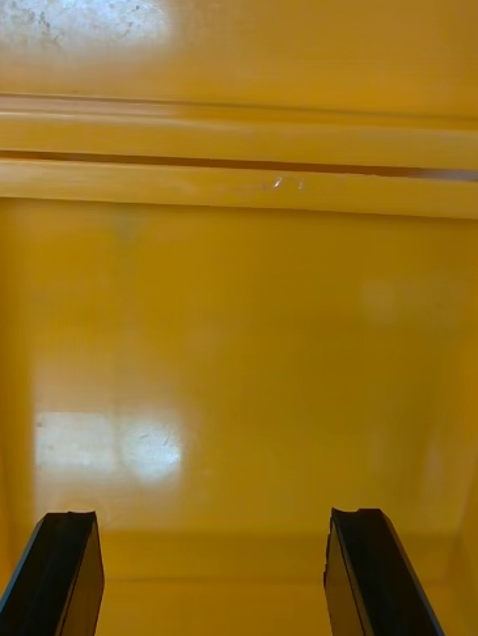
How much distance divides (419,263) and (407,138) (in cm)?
10.3

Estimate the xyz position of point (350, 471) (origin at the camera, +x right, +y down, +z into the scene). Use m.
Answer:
(0.070, 0.097, 0.335)

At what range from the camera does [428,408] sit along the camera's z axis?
0.320 m

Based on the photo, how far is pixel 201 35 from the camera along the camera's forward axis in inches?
9.08

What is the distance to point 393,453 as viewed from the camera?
13.06 inches

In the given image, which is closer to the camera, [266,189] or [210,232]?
[266,189]

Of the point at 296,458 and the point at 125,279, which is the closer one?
the point at 125,279

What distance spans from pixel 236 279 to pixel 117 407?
106mm

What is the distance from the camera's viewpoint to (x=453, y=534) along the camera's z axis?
362 mm

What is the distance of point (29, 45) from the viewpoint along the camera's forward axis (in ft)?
0.745

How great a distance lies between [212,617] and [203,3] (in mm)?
357

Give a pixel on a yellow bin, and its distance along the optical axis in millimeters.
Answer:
(231, 335), 292 millimeters

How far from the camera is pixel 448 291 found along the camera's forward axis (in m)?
0.290

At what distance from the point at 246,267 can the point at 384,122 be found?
100mm

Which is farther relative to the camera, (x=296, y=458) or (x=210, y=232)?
(x=296, y=458)

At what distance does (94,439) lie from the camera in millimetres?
313

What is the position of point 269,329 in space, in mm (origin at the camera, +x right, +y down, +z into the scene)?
(17, 6, 292)

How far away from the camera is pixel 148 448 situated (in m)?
0.318
